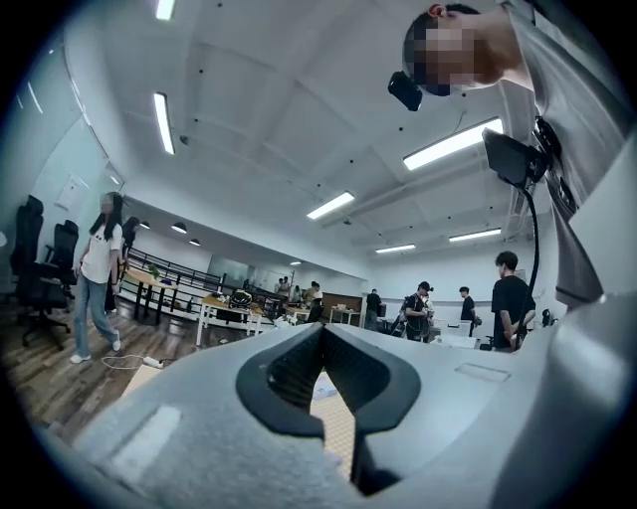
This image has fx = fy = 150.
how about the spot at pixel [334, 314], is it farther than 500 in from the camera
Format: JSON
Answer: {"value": false}
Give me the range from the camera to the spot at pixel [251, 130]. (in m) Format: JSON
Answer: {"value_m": 2.238}
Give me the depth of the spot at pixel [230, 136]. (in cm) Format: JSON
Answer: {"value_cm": 234.8}
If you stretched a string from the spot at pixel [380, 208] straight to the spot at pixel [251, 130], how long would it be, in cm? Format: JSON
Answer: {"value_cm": 334.3}
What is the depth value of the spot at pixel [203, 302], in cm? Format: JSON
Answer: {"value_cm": 185.7}
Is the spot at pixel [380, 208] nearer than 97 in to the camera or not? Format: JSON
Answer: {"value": false}
